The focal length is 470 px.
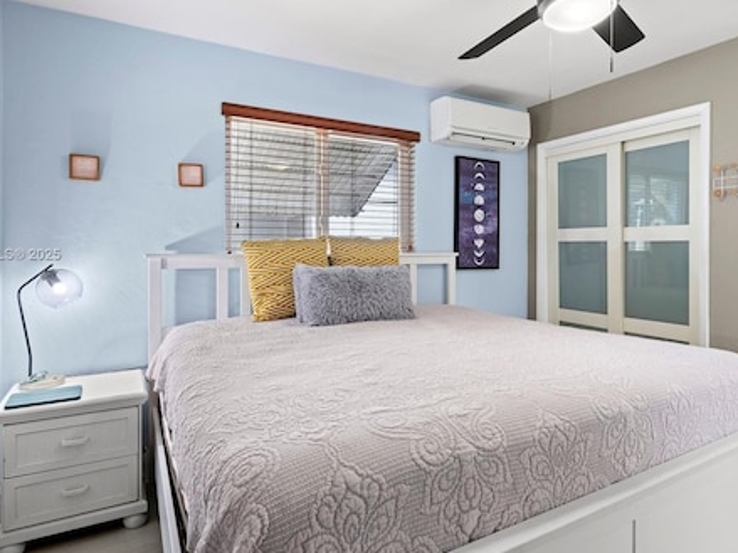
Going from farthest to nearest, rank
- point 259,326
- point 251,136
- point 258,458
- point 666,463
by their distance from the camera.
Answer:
point 251,136 → point 259,326 → point 666,463 → point 258,458

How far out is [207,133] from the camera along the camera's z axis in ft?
9.02

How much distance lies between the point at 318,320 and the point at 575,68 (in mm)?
2425

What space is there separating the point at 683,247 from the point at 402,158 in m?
1.98

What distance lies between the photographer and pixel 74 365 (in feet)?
8.15

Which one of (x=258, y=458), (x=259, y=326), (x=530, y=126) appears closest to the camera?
(x=258, y=458)

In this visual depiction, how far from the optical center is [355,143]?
128 inches

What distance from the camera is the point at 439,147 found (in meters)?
3.53

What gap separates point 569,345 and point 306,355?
994 mm

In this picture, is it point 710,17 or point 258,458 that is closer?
point 258,458

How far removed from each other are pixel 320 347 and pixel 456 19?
1.85 metres

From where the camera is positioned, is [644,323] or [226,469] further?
[644,323]

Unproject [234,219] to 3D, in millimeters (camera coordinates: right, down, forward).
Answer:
(-814, -353, 2874)

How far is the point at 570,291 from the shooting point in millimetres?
3785

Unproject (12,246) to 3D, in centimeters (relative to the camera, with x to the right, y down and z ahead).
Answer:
(-174, -15, 235)

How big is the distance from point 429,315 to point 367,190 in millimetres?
1097

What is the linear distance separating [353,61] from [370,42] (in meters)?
0.30

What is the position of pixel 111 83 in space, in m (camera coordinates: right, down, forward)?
(-1.37, -1.04, 2.51)

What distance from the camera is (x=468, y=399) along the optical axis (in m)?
1.16

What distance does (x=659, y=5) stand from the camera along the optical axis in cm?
225

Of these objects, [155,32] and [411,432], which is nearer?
[411,432]

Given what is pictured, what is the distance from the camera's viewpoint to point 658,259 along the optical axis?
3.17 m

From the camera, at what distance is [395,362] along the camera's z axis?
155 centimetres
